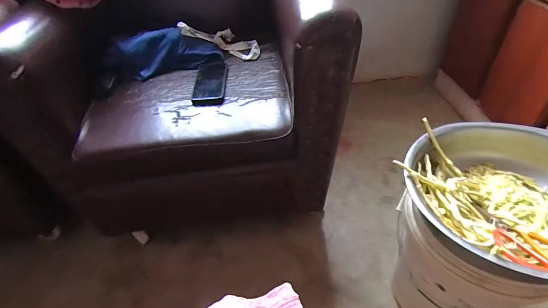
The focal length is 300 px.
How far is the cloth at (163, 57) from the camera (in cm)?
82.2
